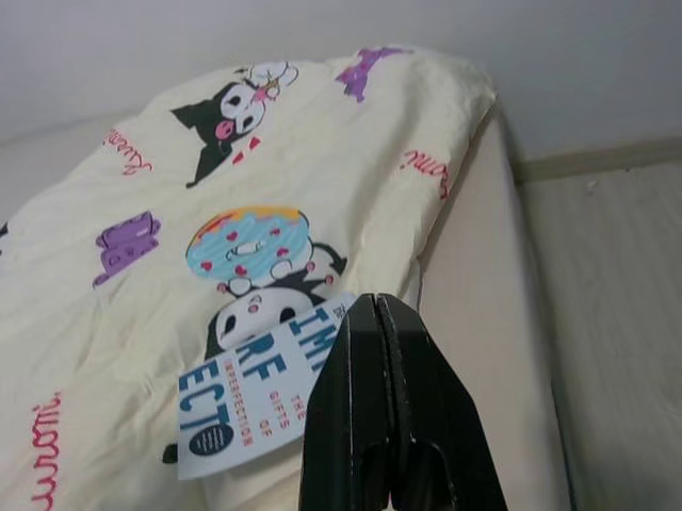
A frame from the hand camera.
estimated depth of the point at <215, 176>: 648 mm
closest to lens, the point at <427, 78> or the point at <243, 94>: The point at <427, 78>
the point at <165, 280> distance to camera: 497 mm
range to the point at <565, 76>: 827 mm
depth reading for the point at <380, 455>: 67 mm
